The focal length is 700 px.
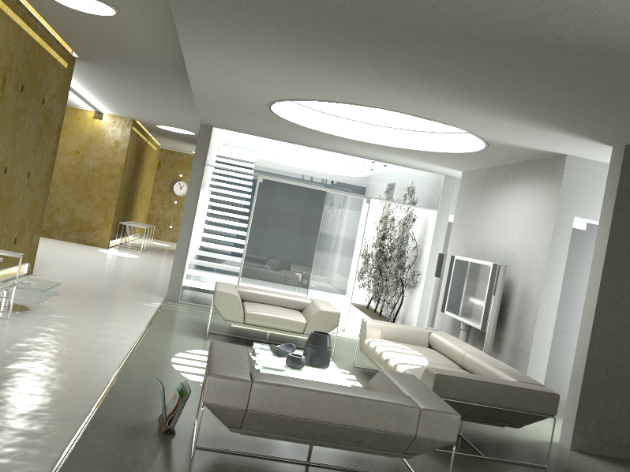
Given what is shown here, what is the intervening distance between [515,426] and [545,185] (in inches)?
116

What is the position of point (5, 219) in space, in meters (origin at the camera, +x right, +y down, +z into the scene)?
(-3.84, -0.20, 8.67)

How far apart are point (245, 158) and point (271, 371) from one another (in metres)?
5.25

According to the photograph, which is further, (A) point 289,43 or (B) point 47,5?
(B) point 47,5

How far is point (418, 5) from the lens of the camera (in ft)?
11.7

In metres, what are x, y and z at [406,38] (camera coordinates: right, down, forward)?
(0.56, -1.20, 4.19)

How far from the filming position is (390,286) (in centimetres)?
1196

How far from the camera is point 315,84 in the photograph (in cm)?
604

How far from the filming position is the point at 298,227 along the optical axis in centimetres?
1077

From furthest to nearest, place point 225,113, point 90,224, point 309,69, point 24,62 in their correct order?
point 90,224
point 225,113
point 24,62
point 309,69

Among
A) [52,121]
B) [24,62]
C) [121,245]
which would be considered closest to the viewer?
[24,62]

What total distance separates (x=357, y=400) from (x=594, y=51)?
2.33 m

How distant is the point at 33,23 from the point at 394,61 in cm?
534

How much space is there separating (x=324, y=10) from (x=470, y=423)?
13.4ft

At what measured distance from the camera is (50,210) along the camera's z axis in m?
17.2

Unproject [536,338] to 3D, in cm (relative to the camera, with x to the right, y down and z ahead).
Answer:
(225, 104, 717)

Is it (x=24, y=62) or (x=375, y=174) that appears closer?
(x=24, y=62)

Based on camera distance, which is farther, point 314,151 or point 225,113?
point 314,151

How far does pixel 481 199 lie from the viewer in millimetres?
9282

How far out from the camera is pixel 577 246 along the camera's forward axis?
7375 millimetres

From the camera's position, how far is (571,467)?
5587mm

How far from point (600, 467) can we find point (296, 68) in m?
4.06

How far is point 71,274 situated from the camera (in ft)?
37.2
